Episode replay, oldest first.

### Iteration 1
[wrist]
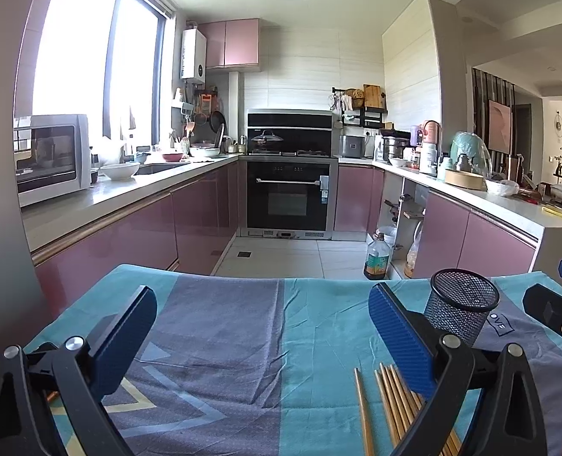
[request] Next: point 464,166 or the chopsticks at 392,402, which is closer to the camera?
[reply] The chopsticks at 392,402

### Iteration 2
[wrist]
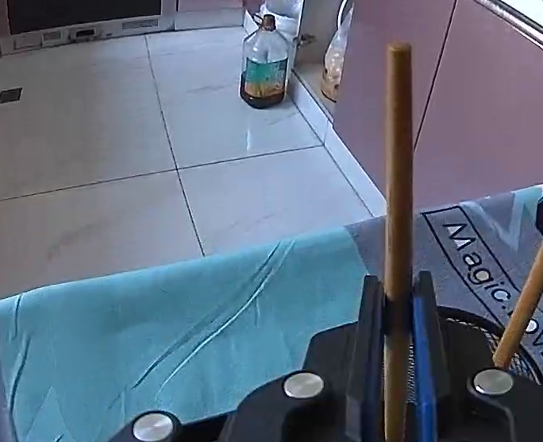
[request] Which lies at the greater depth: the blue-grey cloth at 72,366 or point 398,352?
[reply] The blue-grey cloth at 72,366
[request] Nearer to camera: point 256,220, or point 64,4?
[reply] Point 256,220
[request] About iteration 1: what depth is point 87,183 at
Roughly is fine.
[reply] Approx. 0.7 m
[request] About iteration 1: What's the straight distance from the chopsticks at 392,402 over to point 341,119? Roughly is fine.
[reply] Approx. 2.8 m

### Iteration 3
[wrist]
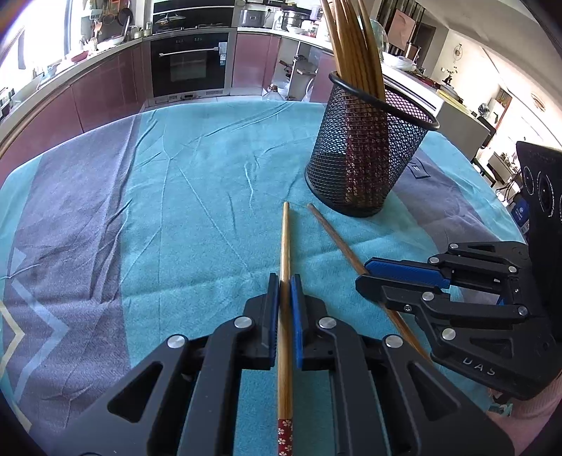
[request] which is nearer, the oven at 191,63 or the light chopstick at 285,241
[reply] The light chopstick
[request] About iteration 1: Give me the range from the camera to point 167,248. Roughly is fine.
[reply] Approx. 1.0 m

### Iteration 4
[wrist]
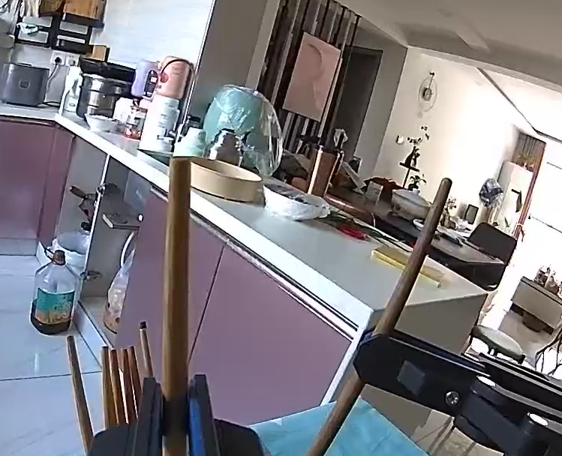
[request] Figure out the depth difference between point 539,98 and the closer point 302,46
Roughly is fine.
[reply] Approx. 1.0 m
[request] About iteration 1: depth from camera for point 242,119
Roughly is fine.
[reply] Approx. 2.7 m
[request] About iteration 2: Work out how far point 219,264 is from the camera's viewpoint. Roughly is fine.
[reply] Approx. 0.4 m
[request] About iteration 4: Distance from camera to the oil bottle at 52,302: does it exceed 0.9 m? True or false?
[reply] True
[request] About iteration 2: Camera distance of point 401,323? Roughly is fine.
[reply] Approx. 0.1 m
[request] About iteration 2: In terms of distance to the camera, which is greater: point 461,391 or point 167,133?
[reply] Point 167,133
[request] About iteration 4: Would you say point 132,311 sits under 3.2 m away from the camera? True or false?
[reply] True
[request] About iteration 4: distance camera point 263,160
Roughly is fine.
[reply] Approx. 1.8 m
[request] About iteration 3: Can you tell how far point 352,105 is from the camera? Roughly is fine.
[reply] Approx. 0.1 m
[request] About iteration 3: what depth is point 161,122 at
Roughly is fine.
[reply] Approx. 0.2 m
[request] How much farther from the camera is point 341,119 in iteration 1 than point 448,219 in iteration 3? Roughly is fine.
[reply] 2.4 m
